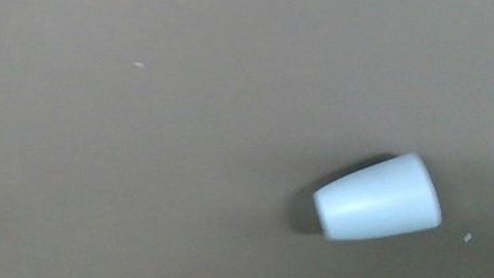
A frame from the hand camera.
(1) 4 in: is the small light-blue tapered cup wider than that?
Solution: no
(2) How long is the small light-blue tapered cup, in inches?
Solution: about 4.3 in
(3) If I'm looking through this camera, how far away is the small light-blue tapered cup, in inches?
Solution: about 19.5 in
